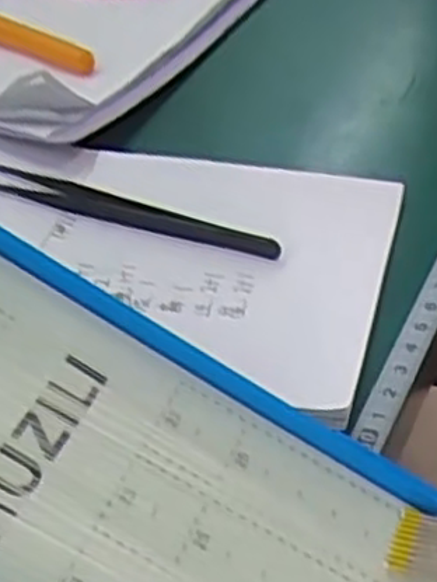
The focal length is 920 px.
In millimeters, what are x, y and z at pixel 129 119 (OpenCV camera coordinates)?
(-36, -70, 400)

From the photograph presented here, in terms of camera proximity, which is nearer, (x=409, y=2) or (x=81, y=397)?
(x=81, y=397)

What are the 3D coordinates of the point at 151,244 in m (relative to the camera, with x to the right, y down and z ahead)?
(-0.023, -0.015, 0.326)

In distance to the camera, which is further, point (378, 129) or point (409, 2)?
point (409, 2)

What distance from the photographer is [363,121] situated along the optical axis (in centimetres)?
38.9

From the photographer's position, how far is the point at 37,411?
219 mm

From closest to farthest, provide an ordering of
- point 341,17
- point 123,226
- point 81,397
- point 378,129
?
point 81,397
point 123,226
point 378,129
point 341,17

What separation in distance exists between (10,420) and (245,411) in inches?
2.40

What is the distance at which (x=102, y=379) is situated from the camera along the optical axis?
0.231 m

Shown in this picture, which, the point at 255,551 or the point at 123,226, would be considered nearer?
the point at 255,551

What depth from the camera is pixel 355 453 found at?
0.238m

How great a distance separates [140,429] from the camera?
0.738ft

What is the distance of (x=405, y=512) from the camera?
0.236 m

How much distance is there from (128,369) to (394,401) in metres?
0.081

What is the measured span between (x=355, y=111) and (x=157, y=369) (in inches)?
7.72

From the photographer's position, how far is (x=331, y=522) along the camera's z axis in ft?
0.753

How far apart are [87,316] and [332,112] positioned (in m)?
0.192

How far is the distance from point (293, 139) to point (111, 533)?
23.4 cm

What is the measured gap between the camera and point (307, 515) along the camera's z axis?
228 mm

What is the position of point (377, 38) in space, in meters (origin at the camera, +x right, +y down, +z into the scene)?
(0.077, -0.120, 0.459)

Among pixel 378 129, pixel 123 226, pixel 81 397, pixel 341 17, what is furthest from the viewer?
pixel 341 17

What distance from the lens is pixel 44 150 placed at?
367 mm
